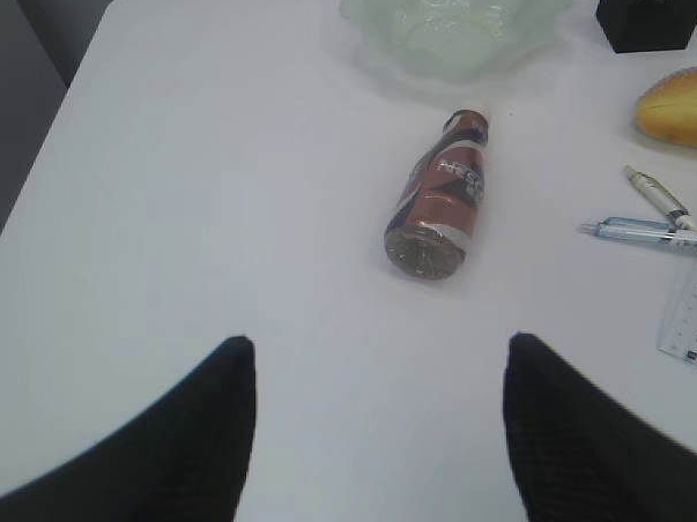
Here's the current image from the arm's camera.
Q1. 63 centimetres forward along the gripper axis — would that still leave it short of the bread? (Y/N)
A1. N.

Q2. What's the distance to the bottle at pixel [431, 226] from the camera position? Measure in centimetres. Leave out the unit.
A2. 36.9

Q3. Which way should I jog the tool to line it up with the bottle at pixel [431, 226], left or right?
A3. right

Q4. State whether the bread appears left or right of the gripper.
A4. right

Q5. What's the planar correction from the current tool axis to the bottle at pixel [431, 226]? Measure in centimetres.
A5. right by 3.7, then down by 6.1

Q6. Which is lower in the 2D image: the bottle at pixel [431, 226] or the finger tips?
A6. The finger tips.

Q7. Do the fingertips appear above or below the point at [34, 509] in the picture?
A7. Above.

